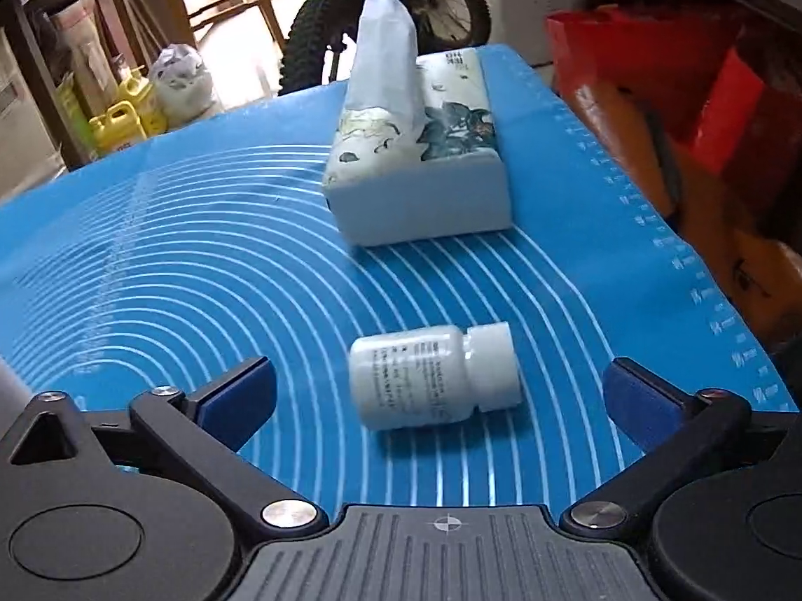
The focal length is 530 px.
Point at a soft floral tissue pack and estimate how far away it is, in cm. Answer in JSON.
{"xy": [420, 163], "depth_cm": 24.9}
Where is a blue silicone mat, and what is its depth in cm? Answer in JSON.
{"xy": [171, 269], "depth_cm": 30.1}
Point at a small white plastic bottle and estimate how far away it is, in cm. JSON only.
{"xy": [433, 385], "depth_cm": 18.0}
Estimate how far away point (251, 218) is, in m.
0.326
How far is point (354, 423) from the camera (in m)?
0.208
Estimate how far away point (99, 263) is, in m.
0.321
